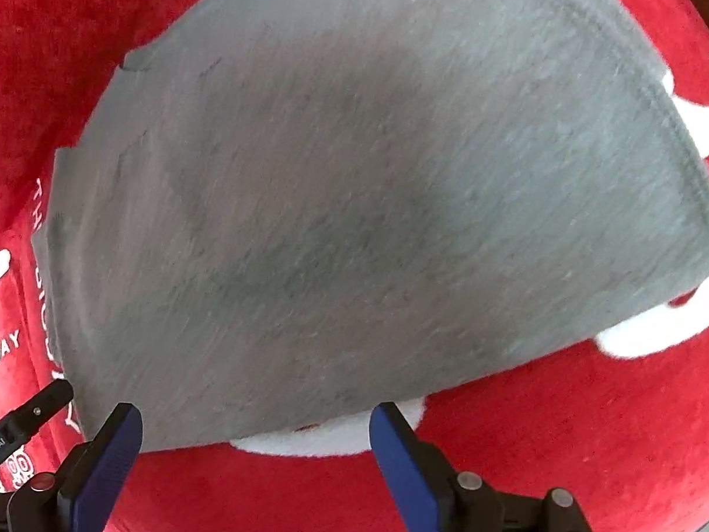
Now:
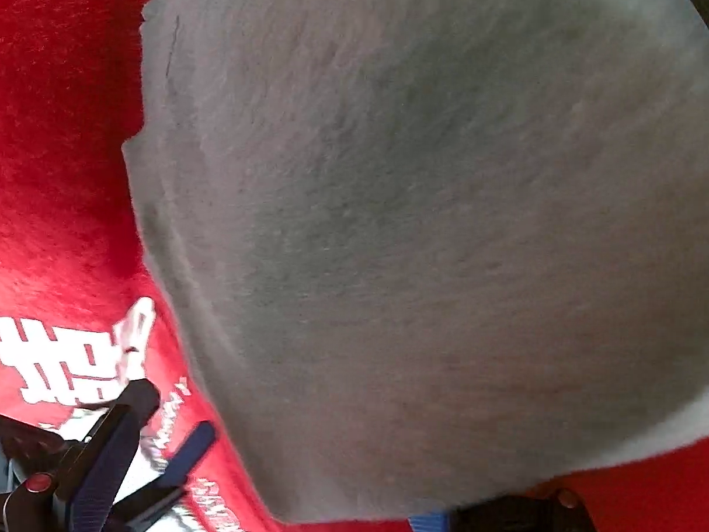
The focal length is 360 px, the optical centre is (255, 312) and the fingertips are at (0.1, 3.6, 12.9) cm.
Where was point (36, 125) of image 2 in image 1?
[5, 104]
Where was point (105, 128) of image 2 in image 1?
[49, 125]
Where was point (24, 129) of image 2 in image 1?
out of view
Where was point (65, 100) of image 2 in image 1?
[35, 95]
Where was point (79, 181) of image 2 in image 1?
[10, 156]
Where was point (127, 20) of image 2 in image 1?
[112, 56]
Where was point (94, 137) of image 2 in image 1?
[38, 129]
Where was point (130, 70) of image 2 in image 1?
[92, 91]
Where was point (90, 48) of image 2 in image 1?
[75, 65]
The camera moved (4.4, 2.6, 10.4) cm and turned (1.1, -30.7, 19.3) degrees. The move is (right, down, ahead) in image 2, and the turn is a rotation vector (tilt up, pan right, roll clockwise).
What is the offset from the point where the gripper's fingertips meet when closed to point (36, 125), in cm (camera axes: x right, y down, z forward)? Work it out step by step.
Same point in image 1: (5, 104)
Lens distortion: too large to triangulate
Depth: about 21.0 cm
Right of the camera: about -16.8 cm
Down from the camera: about -14.3 cm
From the fingertips = (right, down, depth) - fingertips = (-16.8, -14.3, 21.0) - (0.1, 3.6, 12.9) = (-16.9, -17.9, 8.1) cm
Would closing now pinch that exact spot? no
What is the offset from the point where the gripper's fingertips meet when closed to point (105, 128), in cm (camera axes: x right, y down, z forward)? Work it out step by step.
Same point in image 1: (49, 125)
Lens distortion: too large to triangulate
Depth: about 25.2 cm
Right of the camera: about -12.5 cm
Down from the camera: about -15.3 cm
From the fingertips = (right, down, depth) - fingertips = (-12.5, -15.3, 25.2) - (0.1, 3.6, 12.9) = (-12.6, -18.9, 12.3) cm
Would closing now pinch that exact spot? no
